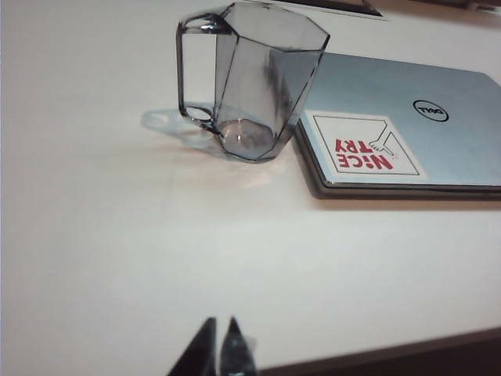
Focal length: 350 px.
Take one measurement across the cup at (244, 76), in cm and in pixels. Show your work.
Physical size: about 10.0 cm
Edge pixels: (176, 51), (305, 99)
Size in the image = sqrt((305 - 176)^2 + (99 - 51)^2) = 138 px
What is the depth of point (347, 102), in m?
0.36
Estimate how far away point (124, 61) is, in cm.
36.9
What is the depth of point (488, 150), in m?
0.36
